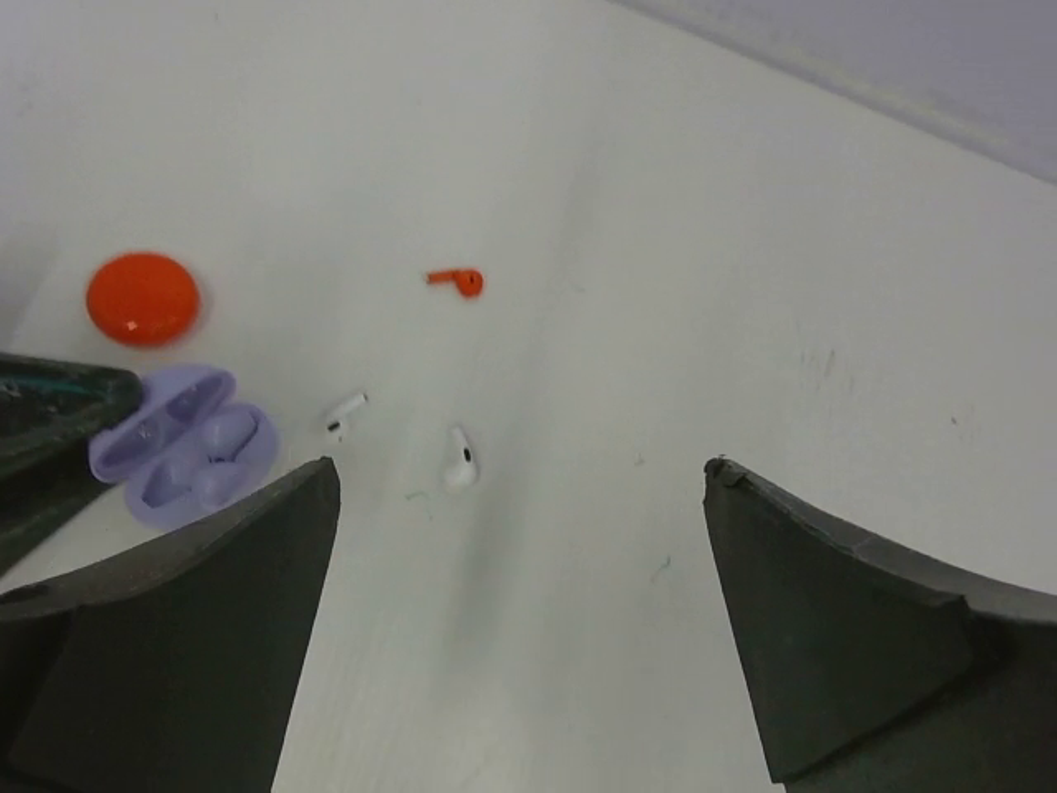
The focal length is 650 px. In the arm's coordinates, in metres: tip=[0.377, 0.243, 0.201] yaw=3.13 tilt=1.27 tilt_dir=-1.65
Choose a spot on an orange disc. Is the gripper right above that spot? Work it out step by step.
Orange disc: pixel (141, 298)
Going straight down, the gripper lands at: (445, 569)
Offset right in the picture ≈ -0.153 m
Offset up in the picture ≈ 0.118 m
Picture right, in the arm's axes = (cos(yaw), sin(yaw)) = (cos(3.13), sin(3.13)) = (-1.000, 0.012)
Picture up, in the arm's axes = (-sin(yaw), cos(yaw)) = (-0.012, -1.000)
Move = offset right × picture right + offset up × picture up = -0.153 × (-1.000, 0.012) + 0.118 × (-0.012, -1.000) = (0.152, -0.120) m
New position = tip + move = (0.377, 0.243) + (0.152, -0.120) = (0.529, 0.123) m
Length of the move = √(0.152² + (-0.120)²) = 0.194 m
Lined up (within 0.02 m)? 0.194 ≥ 0.02, so no
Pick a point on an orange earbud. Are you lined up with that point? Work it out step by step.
Orange earbud: pixel (468, 280)
Going straight down, the gripper lands at: (445, 569)
Offset right in the picture ≈ 0.004 m
Offset up in the picture ≈ 0.154 m
Picture right, in the arm's axes = (cos(yaw), sin(yaw)) = (cos(3.13), sin(3.13)) = (-1.000, 0.012)
Picture up, in the arm's axes = (-sin(yaw), cos(yaw)) = (-0.012, -1.000)
Move = offset right × picture right + offset up × picture up = 0.004 × (-1.000, 0.012) + 0.154 × (-0.012, -1.000) = (-0.006, -0.154) m
New position = tip + move = (0.377, 0.243) + (-0.006, -0.154) = (0.371, 0.089) m
Length of the move = √((-0.006)² + (-0.154)²) = 0.154 m
Lined up (within 0.02 m)? 0.154 ≥ 0.02, so no
